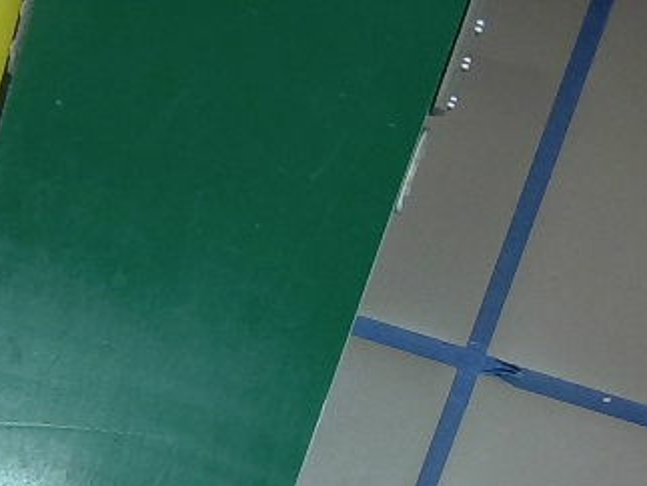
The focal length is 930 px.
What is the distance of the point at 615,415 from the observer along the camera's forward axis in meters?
0.46

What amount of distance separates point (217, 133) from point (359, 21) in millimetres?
65

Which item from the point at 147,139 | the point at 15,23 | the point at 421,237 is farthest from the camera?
the point at 421,237

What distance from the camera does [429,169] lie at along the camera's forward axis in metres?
0.43

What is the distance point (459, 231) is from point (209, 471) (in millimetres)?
163

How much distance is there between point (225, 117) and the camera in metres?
0.35

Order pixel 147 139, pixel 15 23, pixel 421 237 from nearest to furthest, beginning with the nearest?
pixel 147 139 < pixel 15 23 < pixel 421 237

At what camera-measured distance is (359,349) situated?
0.44 metres

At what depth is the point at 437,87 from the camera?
0.36 meters

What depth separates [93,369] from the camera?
354 millimetres

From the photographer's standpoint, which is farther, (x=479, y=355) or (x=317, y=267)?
(x=479, y=355)

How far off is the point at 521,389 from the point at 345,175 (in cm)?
16.0

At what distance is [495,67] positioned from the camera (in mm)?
433

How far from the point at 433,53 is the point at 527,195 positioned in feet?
0.37

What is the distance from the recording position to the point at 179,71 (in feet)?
1.14

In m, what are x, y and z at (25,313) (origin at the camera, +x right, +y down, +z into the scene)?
(-0.115, 0.027, 0.349)

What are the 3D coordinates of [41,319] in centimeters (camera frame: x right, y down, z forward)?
(-10.9, 2.9, 35.0)

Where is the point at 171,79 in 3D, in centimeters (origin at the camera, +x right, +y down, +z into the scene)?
(-5.6, -6.0, 34.6)

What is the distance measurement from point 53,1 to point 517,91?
0.21 meters

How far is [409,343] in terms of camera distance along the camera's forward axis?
0.44 meters

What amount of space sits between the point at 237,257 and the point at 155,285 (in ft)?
0.11

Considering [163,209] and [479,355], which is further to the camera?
[479,355]
